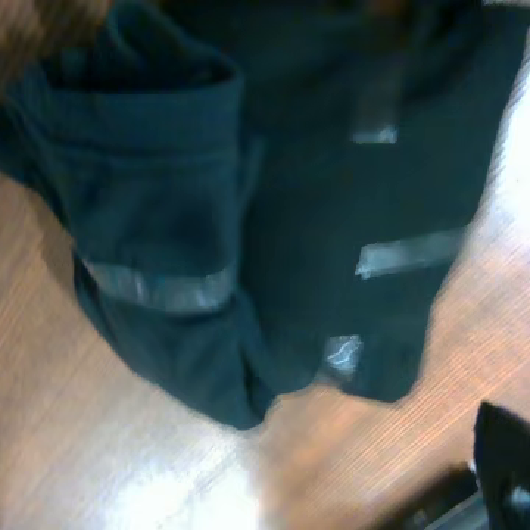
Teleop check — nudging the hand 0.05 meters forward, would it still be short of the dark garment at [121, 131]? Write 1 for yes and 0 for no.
1

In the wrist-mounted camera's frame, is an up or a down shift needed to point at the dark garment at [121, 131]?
up

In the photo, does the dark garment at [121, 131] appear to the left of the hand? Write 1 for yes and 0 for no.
1

